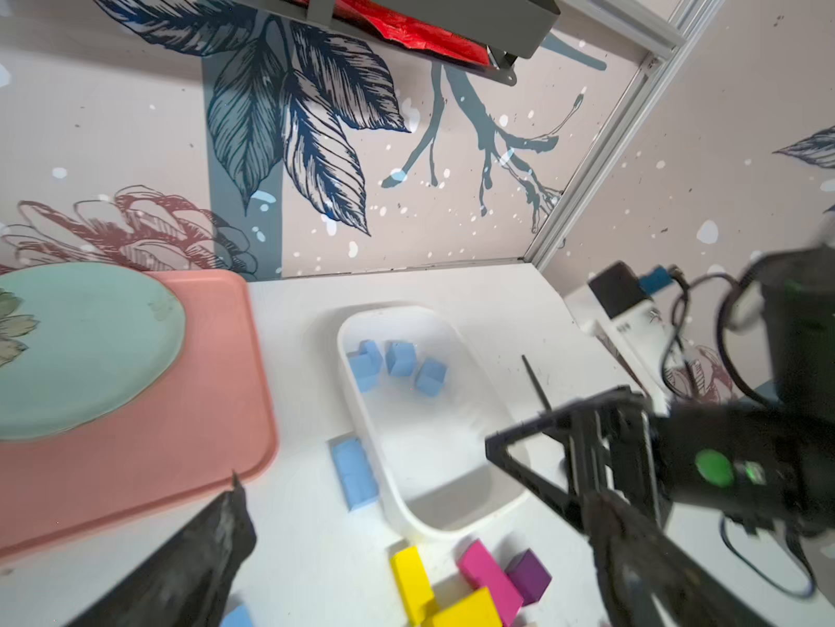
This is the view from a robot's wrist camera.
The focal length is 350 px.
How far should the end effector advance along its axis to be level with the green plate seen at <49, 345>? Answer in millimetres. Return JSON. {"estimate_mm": 224}
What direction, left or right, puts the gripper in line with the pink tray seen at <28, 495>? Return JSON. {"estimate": "left"}
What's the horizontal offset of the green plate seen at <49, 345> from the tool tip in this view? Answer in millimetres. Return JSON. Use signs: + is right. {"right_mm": -352}
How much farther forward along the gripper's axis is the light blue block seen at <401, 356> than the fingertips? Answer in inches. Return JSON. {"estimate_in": 12.2}
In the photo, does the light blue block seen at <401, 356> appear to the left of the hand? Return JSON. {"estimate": true}
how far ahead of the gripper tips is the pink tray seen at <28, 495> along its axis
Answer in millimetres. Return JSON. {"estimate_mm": 118}
